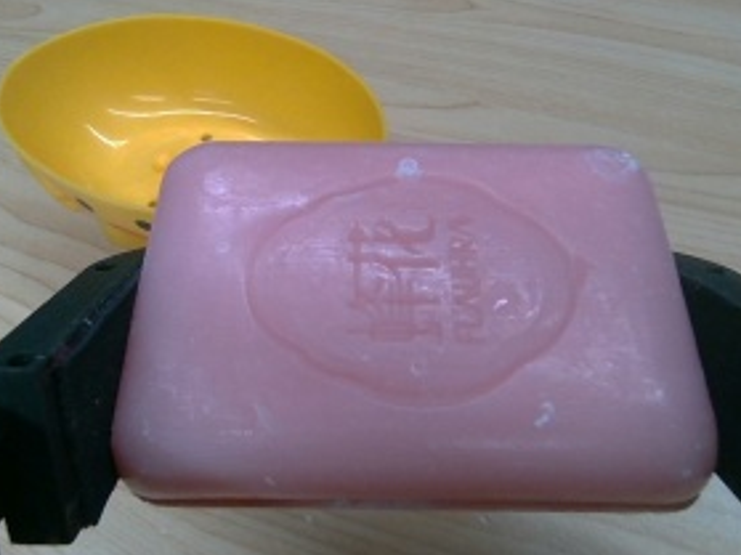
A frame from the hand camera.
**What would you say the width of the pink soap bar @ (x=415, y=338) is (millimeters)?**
about 49 millimeters

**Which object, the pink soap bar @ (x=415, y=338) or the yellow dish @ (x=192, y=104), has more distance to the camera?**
the yellow dish

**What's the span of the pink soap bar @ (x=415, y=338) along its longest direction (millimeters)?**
about 73 millimeters

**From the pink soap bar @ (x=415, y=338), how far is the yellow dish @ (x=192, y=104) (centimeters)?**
about 15.8 centimeters

